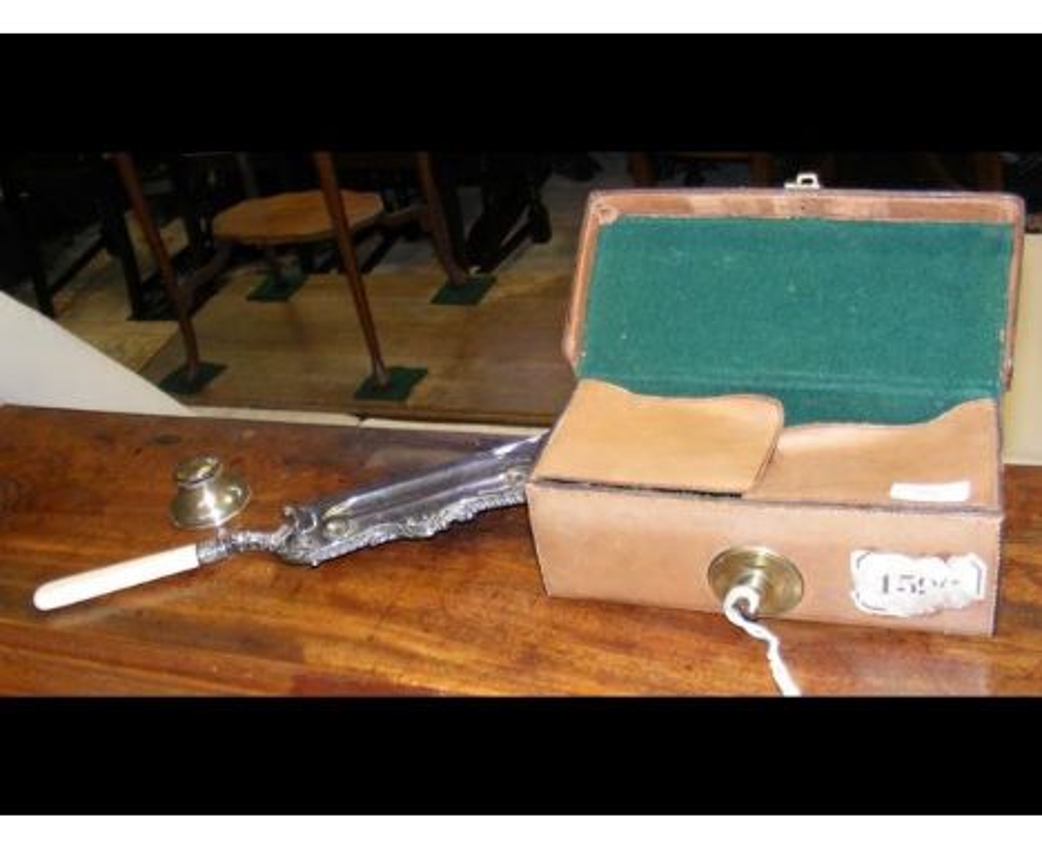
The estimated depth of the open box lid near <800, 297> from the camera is 89 centimetres.
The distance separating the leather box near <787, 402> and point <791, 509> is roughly 12 centimetres.
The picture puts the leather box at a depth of 90 centimetres.
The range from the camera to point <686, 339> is 91 centimetres.
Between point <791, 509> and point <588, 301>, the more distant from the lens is point <588, 301>.
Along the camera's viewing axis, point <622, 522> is 82 centimetres out.
